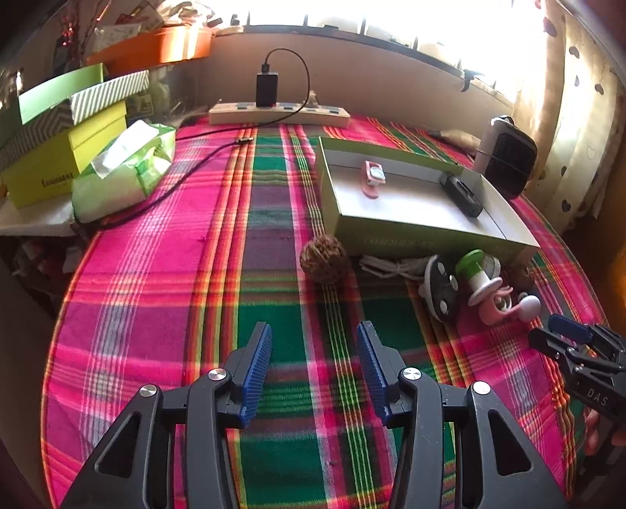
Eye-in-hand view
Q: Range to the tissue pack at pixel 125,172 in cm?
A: It's roughly 15.1cm from the lens.
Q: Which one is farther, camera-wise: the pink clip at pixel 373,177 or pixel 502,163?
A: Looks like pixel 502,163.
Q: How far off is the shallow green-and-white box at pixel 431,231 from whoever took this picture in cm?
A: Close to 15.5cm.
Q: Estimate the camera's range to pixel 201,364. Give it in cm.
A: The depth is 11.0cm.
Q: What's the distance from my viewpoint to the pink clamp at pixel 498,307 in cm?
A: The depth is 14.7cm.
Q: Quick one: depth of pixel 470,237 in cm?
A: Approximately 16.1cm.
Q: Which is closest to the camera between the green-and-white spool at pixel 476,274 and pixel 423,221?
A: the green-and-white spool at pixel 476,274
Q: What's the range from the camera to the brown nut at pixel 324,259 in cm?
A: Close to 13.6cm.
